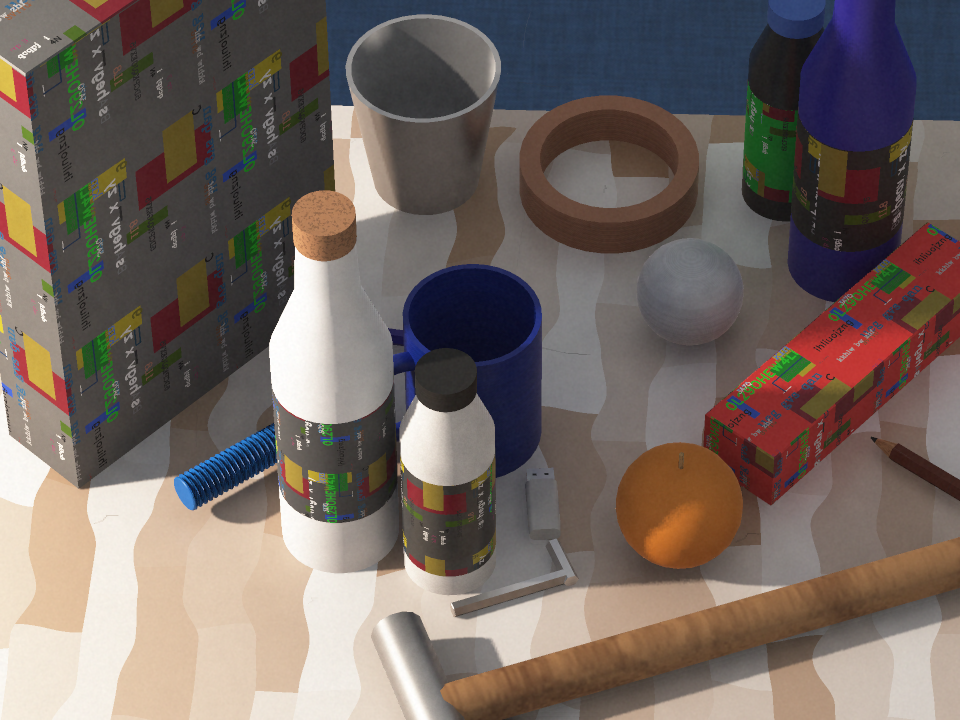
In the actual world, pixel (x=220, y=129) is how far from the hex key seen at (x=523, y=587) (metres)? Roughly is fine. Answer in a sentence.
The actual distance between pixel (x=220, y=129) and the hex key seen at (x=523, y=587) is close to 0.3 meters.
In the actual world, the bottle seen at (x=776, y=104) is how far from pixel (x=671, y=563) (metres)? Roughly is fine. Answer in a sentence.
The actual distance between the bottle seen at (x=776, y=104) and pixel (x=671, y=563) is close to 0.3 meters.
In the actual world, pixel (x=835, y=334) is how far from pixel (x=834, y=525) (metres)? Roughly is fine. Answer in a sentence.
The actual distance between pixel (x=835, y=334) and pixel (x=834, y=525) is close to 0.1 meters.
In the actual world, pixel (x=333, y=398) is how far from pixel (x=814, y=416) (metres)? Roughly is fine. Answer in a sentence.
The actual distance between pixel (x=333, y=398) and pixel (x=814, y=416) is close to 0.3 meters.
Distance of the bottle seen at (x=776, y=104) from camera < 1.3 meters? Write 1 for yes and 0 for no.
0
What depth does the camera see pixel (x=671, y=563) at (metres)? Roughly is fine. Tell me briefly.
The distance between the lens and pixel (x=671, y=563) is 2.0 meters.
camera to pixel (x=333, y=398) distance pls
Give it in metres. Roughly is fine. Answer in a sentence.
Judging by eye, pixel (x=333, y=398) is 1.9 meters from the camera.
